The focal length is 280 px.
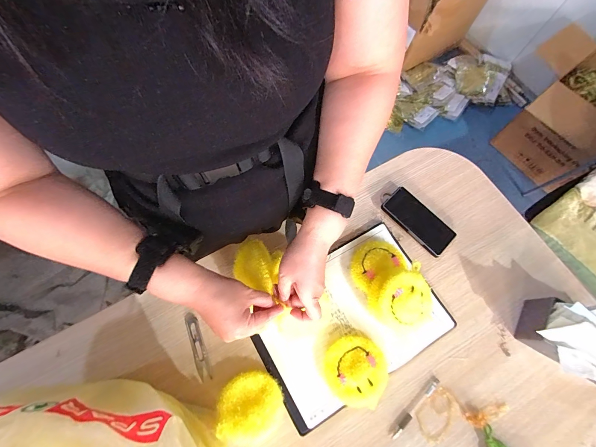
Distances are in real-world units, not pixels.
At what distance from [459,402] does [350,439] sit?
0.712ft

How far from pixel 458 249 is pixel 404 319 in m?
0.23

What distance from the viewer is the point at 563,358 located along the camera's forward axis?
0.50m

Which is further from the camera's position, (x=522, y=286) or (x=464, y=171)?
(x=464, y=171)

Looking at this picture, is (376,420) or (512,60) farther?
(512,60)

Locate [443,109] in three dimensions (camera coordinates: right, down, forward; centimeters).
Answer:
(81.9, -64.1, 160.4)

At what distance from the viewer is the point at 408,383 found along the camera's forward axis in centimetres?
54.8

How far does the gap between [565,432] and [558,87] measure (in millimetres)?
1322

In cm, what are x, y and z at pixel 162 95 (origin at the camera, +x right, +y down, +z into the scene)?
(-11.5, -10.8, 24.0)

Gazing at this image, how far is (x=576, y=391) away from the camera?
550 millimetres

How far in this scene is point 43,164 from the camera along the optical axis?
0.31 meters

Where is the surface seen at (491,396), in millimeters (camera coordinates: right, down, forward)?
(367, 328, 540)

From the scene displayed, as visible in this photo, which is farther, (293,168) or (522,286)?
(522,286)

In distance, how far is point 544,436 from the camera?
526 mm

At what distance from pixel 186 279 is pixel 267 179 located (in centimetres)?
15.6

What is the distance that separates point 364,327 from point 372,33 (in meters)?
0.48

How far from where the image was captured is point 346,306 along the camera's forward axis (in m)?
0.57

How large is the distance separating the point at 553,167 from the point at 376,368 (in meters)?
1.43

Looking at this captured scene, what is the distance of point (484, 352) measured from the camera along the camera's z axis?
56.4 cm

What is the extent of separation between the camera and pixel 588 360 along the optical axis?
0.49 metres

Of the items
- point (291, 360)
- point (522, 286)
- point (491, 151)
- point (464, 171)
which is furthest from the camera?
point (491, 151)

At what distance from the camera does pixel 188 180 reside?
325 mm

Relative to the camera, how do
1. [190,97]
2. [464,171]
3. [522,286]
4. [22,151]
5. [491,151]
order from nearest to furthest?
[190,97] → [22,151] → [522,286] → [464,171] → [491,151]
